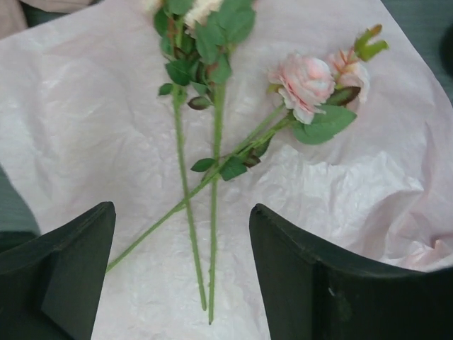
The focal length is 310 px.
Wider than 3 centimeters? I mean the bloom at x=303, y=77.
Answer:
yes
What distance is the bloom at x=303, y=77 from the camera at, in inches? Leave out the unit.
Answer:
11.7
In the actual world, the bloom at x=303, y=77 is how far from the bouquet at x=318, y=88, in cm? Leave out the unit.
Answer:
1.8
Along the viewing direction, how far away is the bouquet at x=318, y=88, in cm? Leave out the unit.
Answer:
29.9
